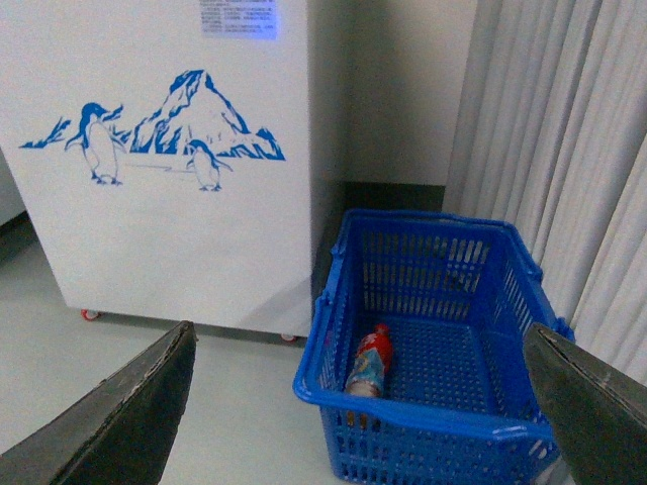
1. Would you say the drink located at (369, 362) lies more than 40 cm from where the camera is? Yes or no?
yes
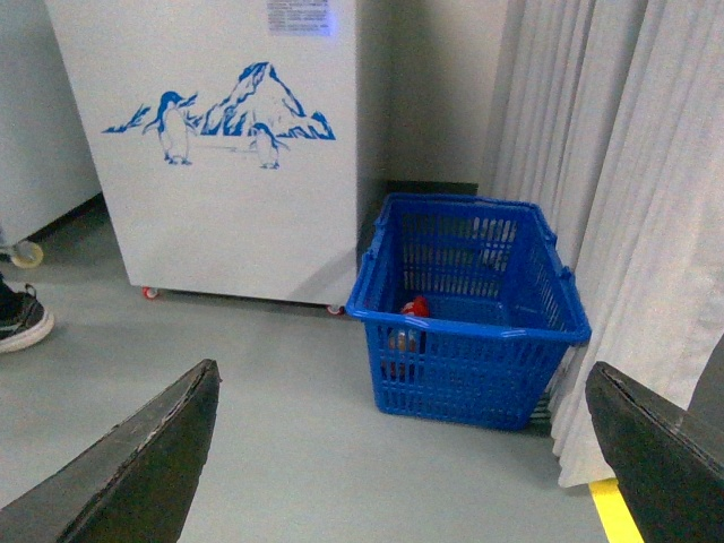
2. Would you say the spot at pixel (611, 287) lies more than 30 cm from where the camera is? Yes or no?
yes
